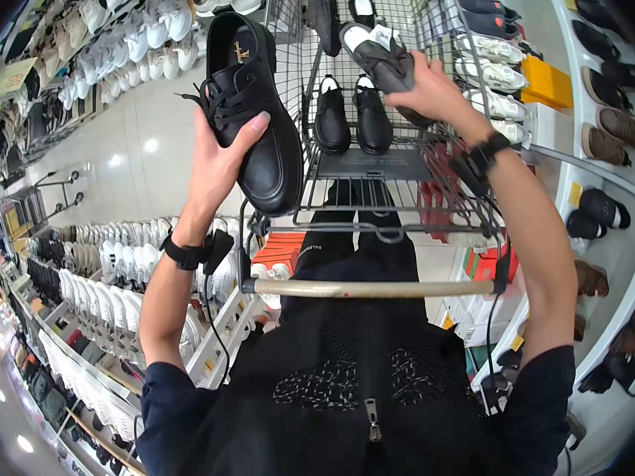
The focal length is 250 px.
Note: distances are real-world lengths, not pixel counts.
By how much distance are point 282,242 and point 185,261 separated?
3.339ft

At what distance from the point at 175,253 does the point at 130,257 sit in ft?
4.182

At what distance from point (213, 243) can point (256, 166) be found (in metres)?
0.131

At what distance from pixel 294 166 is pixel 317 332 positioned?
21.4 centimetres

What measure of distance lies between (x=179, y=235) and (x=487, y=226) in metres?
0.504

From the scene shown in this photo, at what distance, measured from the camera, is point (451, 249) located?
1.647 metres

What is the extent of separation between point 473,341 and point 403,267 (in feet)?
3.505

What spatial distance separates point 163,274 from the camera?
0.926 feet

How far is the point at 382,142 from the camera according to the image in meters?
0.596

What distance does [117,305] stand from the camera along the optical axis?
70.8cm

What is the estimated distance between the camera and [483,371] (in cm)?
91.6

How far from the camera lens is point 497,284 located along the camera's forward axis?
0.376m

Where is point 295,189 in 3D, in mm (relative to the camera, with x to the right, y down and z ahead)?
(-27, -60, 303)

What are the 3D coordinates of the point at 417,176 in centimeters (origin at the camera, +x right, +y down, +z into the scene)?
(23.0, -14.1, 51.6)

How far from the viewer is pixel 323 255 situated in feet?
2.013

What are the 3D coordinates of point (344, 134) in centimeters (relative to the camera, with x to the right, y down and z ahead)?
(7.3, -27.4, 60.5)

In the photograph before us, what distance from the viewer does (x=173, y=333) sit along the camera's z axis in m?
0.303

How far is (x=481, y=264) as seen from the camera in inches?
44.81
